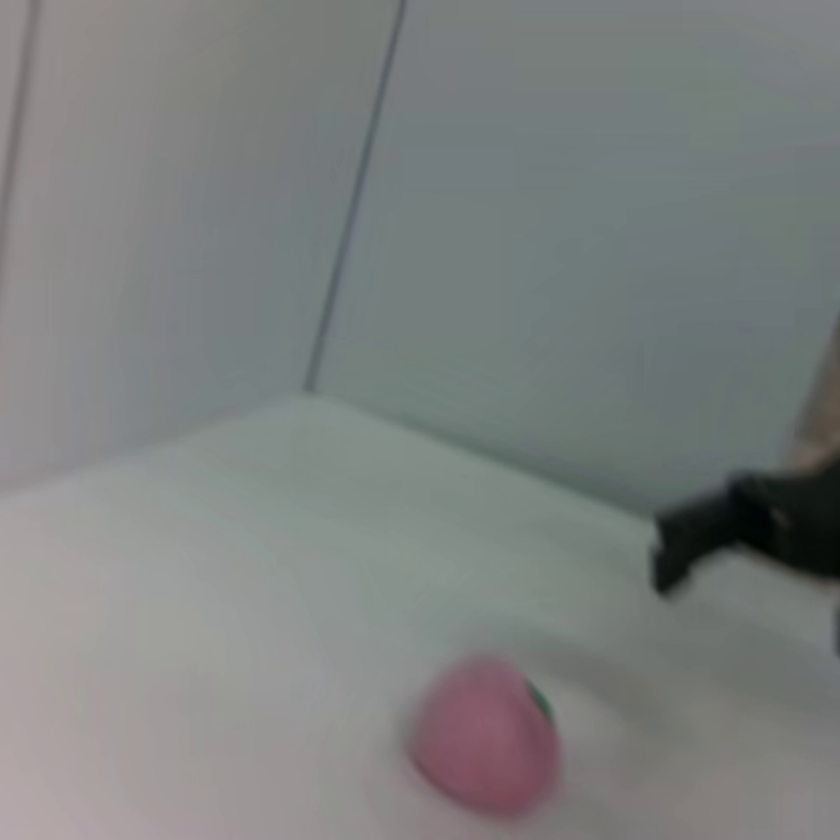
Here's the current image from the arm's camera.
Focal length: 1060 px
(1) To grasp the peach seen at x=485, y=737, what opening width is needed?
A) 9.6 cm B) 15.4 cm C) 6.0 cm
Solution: C
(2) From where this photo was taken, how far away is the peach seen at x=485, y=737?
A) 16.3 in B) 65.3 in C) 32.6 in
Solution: A
